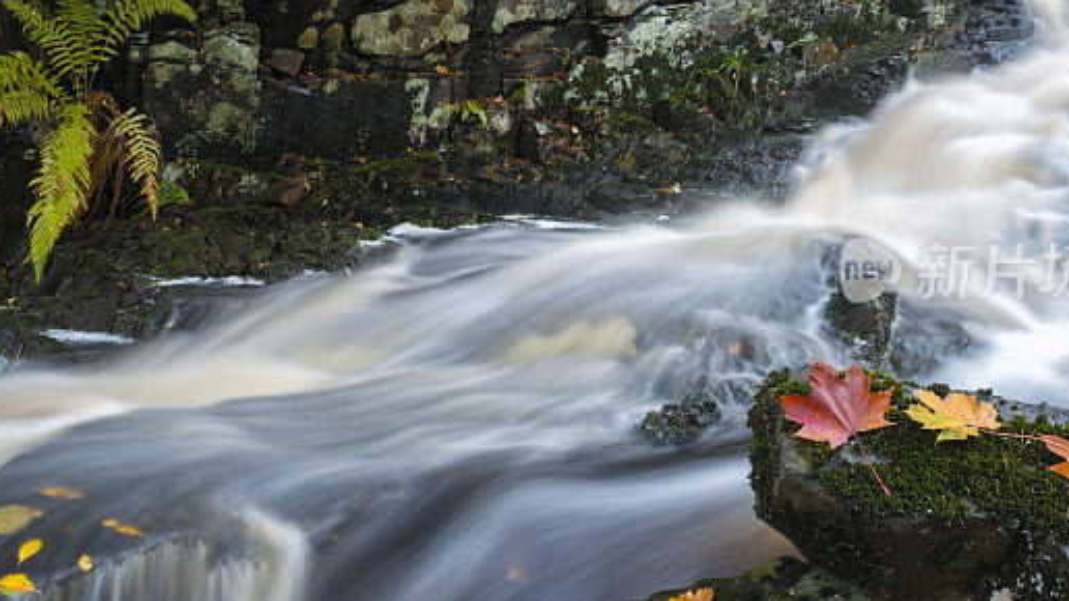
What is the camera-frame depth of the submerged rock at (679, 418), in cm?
398.6
